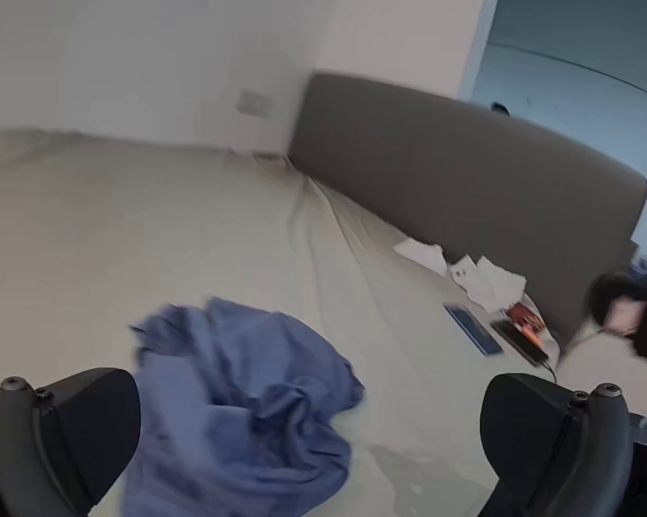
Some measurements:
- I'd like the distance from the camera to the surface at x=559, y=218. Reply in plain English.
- The camera is 64.5 centimetres from the surface at x=559, y=218.
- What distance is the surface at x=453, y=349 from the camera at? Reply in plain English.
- 53.8 centimetres.
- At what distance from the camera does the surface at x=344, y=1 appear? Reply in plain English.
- 117.3 centimetres.
